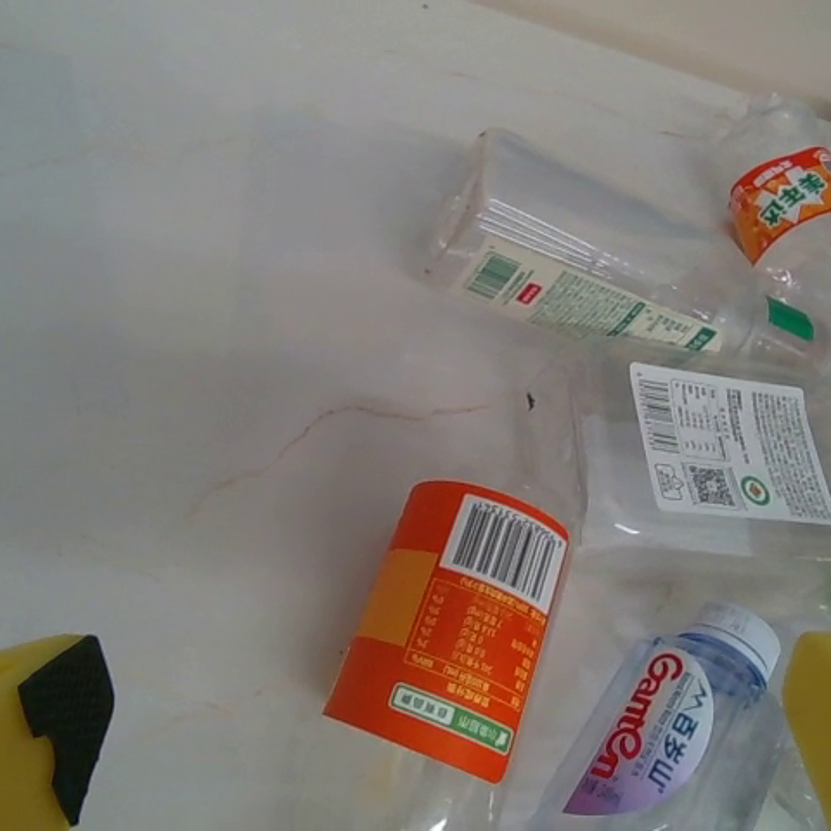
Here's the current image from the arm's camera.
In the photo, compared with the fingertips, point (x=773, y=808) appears lower.
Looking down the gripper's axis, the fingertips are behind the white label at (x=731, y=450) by 6 in.
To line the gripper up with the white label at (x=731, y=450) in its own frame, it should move 4 in right and 2 in down.
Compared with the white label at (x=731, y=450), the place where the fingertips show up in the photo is lower.
